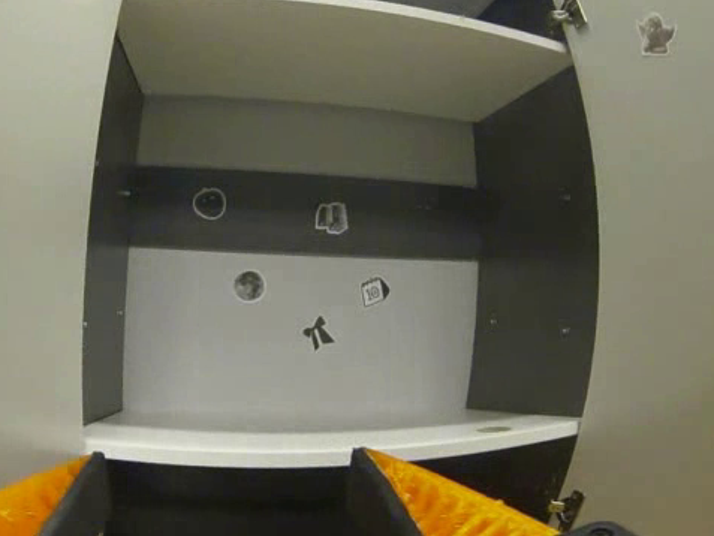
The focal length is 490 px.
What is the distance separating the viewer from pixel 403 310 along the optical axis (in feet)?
2.028

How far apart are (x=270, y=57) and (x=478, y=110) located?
0.946ft

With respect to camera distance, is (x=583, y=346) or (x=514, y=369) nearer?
(x=583, y=346)

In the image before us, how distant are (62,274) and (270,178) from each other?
349mm

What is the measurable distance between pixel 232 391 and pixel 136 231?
24.8cm

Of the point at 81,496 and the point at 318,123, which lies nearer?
the point at 81,496

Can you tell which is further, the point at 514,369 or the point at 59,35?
the point at 514,369

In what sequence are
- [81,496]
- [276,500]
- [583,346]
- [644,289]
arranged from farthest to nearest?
1. [276,500]
2. [583,346]
3. [644,289]
4. [81,496]

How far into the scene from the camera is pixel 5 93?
0.150 meters

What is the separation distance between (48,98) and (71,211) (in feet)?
0.285

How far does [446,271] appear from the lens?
63.7cm

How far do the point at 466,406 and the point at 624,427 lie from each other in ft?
1.016

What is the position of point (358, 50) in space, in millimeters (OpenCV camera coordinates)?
(12, -240, 427)

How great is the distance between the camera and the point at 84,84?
0.246 metres

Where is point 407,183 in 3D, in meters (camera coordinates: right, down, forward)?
(0.069, -0.124, 0.618)

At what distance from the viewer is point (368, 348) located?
1.982 feet

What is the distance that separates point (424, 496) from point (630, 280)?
34.0cm

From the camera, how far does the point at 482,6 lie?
53.5 centimetres

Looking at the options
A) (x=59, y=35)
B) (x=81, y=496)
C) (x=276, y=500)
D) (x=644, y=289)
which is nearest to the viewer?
(x=81, y=496)

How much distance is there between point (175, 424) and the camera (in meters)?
0.433

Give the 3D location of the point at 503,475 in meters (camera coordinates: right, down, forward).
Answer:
(0.190, 0.278, 0.512)

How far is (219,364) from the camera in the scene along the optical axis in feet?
1.783

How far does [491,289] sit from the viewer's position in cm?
60.8
